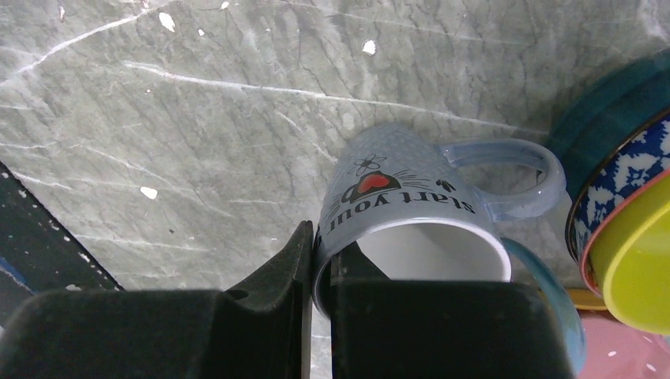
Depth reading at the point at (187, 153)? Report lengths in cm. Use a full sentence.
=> The point at (187, 153) lies at roughly 19.9 centimetres from the camera.
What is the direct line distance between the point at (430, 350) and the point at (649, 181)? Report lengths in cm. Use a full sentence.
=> The distance of the point at (430, 350) from the point at (649, 181) is about 12.6 centimetres.
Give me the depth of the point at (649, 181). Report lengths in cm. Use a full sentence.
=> The camera sees the point at (649, 181) at a depth of 11.2 centimetres.
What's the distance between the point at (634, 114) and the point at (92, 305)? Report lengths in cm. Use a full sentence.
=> The point at (634, 114) and the point at (92, 305) are 17.0 centimetres apart.
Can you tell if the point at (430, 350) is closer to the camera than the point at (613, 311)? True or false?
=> true
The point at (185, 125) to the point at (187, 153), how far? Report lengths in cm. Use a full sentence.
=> Taking depth into account, the point at (185, 125) and the point at (187, 153) are 1.8 centimetres apart.
